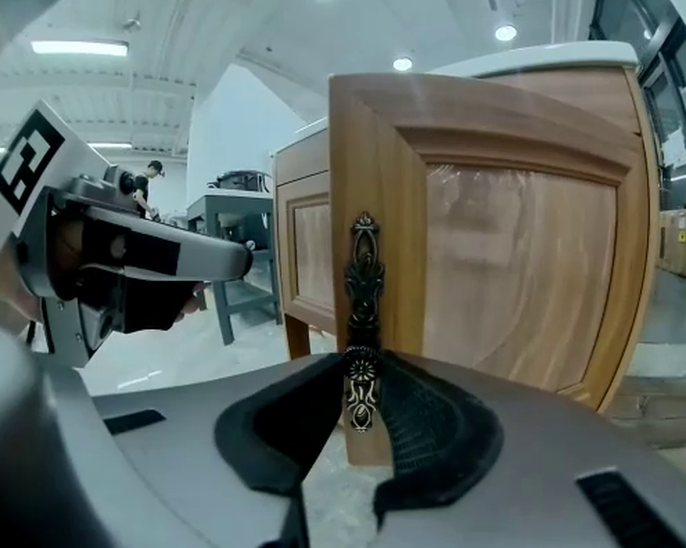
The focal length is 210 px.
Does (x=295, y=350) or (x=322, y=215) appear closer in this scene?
(x=322, y=215)

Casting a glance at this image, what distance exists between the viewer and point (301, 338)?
1.756 ft

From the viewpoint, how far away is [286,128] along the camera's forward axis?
3.586m

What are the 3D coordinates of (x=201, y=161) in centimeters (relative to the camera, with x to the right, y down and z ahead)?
(-199.2, -148.6, 238.4)

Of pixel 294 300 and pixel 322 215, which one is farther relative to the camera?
pixel 294 300

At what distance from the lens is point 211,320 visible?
1.306m

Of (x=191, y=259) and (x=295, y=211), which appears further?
(x=295, y=211)

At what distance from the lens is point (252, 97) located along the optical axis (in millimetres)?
2795

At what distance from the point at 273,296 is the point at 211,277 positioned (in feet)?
3.673

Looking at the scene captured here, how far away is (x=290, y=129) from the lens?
368.7 cm

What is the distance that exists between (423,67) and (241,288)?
679.2cm

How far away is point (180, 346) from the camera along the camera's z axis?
981 mm

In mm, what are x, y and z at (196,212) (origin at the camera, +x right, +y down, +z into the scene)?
(-822, -319, 1021)

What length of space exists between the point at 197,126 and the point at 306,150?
3.222 meters

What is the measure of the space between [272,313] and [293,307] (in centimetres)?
103.0

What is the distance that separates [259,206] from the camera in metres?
1.034

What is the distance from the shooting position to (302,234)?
39.5cm
